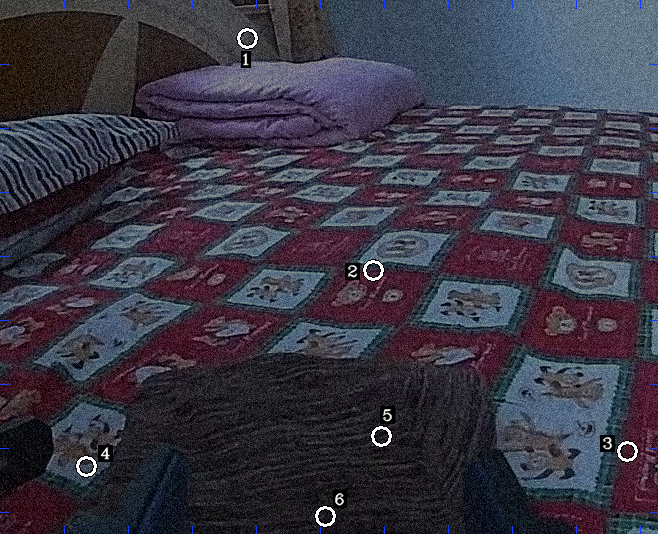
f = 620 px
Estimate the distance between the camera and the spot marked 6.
I'd say 27.8 centimetres.
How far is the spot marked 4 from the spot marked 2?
33.9 centimetres
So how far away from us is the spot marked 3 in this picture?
Around 33.4 centimetres.
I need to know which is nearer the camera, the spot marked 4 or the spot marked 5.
The spot marked 5.
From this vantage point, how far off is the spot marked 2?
Roughly 60.9 centimetres from the viewpoint.
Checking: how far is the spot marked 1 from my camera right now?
The camera is 172.5 centimetres from the spot marked 1.
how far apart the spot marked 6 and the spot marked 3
roughly 19.2 centimetres
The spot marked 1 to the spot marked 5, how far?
Straight line: 162.3 centimetres.
